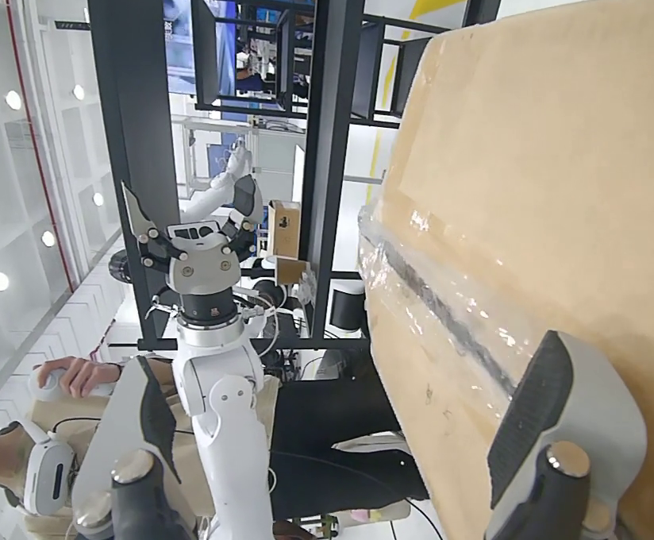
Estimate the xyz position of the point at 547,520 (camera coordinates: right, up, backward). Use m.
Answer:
(0.037, -0.043, -0.057)

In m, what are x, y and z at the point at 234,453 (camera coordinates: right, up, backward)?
(-0.113, -0.225, -0.455)

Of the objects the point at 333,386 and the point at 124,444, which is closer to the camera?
the point at 124,444

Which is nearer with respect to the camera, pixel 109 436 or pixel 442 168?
pixel 109 436

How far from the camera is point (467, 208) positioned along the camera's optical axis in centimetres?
17.5

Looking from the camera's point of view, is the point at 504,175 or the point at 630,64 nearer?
the point at 630,64

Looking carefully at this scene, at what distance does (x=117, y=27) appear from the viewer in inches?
22.73

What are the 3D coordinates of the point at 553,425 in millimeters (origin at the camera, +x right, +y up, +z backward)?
(45, -32, -70)

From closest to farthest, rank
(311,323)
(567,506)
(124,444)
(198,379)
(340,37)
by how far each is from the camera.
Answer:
(567,506) < (124,444) < (198,379) < (340,37) < (311,323)

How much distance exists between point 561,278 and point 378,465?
84.0 centimetres

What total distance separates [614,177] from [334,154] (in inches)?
22.20

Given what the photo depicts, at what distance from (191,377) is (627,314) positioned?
17.41 inches

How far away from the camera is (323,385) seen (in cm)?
91.8

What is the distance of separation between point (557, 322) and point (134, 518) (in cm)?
12.4

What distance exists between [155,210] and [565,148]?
0.731 m

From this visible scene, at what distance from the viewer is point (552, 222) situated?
0.413ft

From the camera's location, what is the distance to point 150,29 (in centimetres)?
71.7

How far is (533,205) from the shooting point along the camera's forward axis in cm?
13.5

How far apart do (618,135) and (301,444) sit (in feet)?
2.818

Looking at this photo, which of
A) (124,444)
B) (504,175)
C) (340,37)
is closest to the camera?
(124,444)

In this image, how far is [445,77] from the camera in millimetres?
216

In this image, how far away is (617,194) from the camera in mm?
104

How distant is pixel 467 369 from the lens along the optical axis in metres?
0.157
